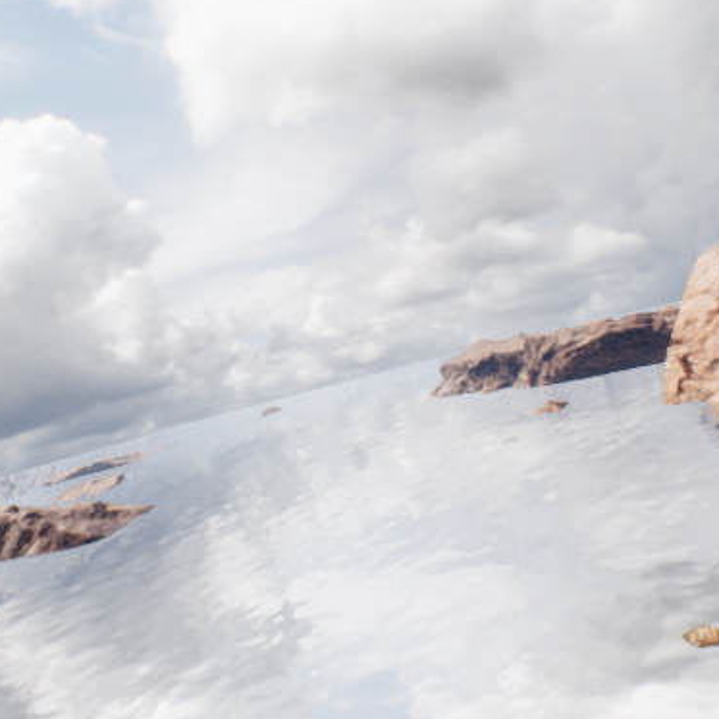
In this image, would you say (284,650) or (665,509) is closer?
(284,650)

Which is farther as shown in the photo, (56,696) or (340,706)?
(56,696)

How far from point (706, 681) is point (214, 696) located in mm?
38702

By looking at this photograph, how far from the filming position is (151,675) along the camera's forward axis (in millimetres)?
63770

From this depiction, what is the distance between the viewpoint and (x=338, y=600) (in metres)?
71.8

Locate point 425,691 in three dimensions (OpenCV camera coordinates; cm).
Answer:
(451, 2534, 5059)

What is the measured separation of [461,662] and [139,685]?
106ft

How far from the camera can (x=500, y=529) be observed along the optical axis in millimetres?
82135

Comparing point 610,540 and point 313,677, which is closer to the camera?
point 313,677

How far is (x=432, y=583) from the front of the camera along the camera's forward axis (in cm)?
7039

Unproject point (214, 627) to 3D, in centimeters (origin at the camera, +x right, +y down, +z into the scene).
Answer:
(-1729, 3058, 7219)

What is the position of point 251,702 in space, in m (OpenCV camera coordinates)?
(-9.75, 29.10, 54.46)

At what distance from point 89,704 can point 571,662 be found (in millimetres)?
44900

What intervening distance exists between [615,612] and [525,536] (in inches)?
854

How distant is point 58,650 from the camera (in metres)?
76.4

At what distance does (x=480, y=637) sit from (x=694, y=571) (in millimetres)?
20052

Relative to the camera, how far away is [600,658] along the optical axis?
49.9m

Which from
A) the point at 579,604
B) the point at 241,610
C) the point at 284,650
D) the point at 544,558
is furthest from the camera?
the point at 241,610

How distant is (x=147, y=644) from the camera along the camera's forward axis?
235ft

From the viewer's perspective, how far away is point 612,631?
53.2 meters

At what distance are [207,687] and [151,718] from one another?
546 centimetres

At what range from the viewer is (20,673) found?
72.0 meters

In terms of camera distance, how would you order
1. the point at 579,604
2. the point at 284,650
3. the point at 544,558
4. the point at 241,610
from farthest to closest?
1. the point at 241,610
2. the point at 544,558
3. the point at 284,650
4. the point at 579,604
